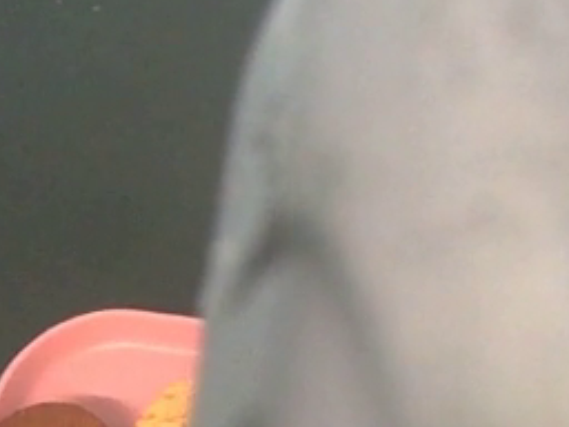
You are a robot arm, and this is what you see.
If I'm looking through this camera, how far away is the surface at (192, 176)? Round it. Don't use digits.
thirty-nine centimetres
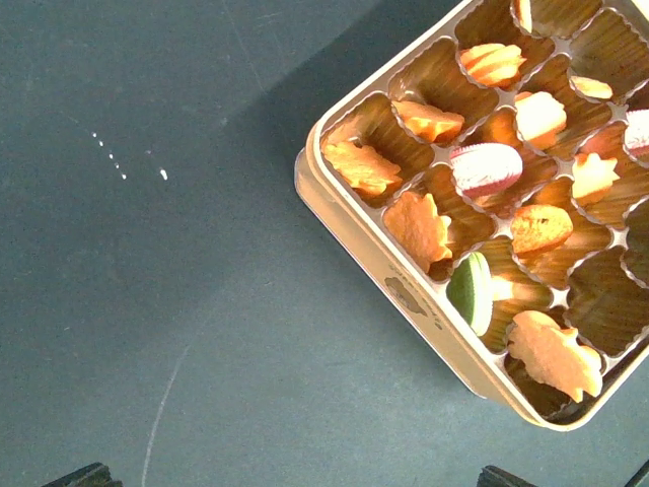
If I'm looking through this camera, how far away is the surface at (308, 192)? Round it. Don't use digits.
twenty-two centimetres
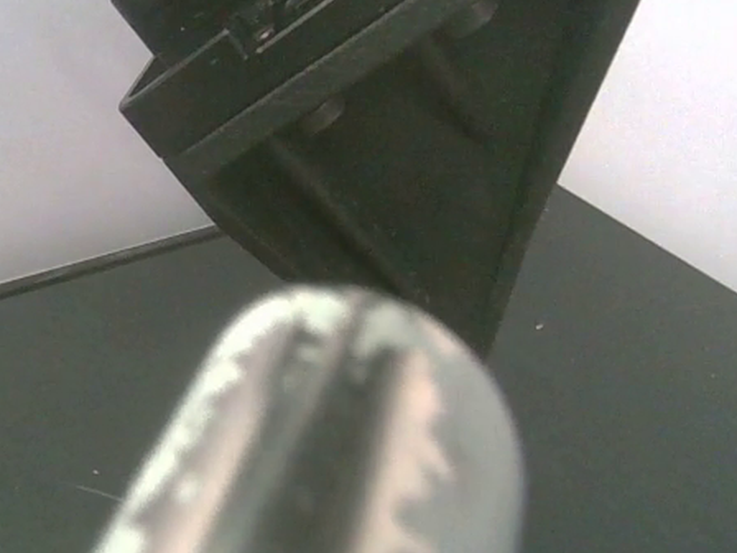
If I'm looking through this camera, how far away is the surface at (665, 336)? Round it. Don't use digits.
fifty-six centimetres
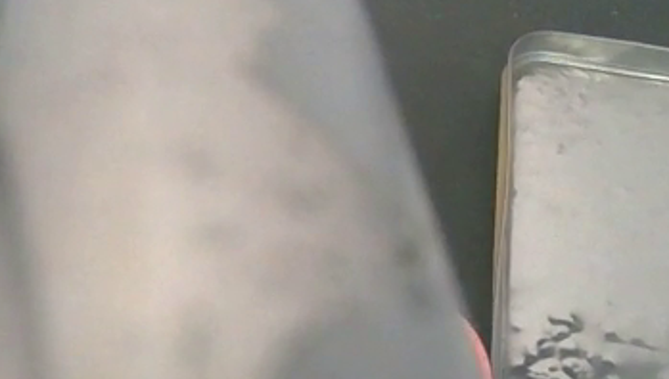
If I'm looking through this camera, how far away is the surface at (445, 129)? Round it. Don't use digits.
thirty-five centimetres
